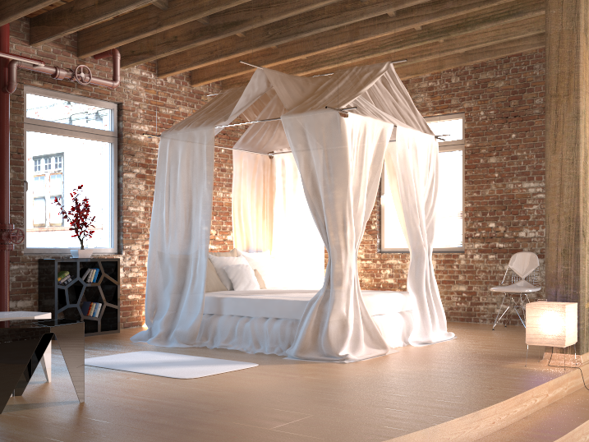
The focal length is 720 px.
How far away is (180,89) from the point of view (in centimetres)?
948

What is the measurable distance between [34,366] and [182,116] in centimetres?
539

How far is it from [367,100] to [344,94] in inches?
37.8

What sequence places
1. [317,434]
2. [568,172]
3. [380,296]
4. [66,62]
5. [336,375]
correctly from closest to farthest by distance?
[317,434], [336,375], [568,172], [380,296], [66,62]

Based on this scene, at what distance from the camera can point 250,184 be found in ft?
28.2

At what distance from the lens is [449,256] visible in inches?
365

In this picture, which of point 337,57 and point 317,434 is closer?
point 317,434

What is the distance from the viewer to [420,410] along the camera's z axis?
408 cm

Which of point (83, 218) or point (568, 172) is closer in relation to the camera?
point (568, 172)

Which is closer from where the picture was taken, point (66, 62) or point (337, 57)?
point (66, 62)

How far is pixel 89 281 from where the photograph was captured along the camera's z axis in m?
7.92

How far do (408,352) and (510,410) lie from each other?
210 centimetres

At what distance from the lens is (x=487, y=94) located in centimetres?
904

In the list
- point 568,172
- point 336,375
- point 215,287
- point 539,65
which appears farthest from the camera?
point 539,65

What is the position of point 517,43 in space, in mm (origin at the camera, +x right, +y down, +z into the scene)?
(2686, -2130, 8768)

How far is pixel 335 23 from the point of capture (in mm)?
7548

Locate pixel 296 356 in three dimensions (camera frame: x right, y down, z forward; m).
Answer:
(0.03, 1.14, 6.03)

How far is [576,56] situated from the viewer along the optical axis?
5823 millimetres

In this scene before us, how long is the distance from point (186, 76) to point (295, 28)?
2.24 metres

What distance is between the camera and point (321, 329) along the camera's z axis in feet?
19.8

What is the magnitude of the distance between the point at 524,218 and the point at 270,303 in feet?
12.3

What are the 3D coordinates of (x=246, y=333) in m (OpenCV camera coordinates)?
(-0.44, 1.03, 6.60)

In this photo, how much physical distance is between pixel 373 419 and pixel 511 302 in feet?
17.6
